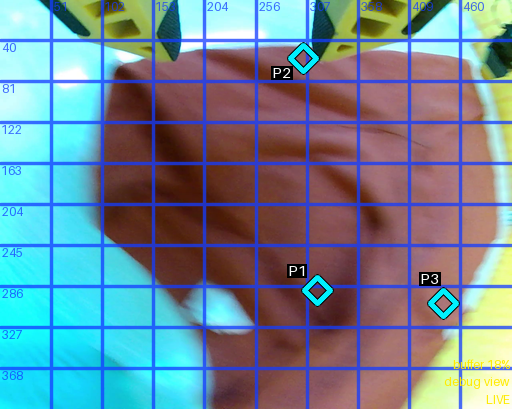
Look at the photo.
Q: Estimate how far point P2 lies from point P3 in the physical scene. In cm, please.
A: approximately 32.8 cm
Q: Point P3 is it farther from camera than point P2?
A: yes
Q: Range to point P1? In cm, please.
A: approximately 17.3 cm
